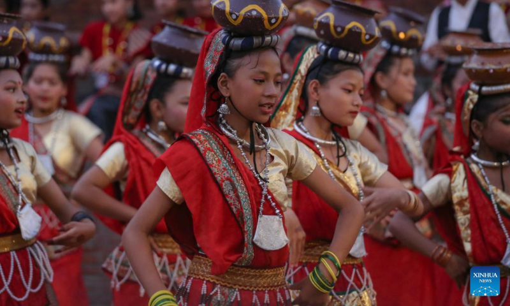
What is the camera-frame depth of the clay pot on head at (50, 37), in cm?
1246.1
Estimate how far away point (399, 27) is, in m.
11.672
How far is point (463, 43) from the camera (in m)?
13.594
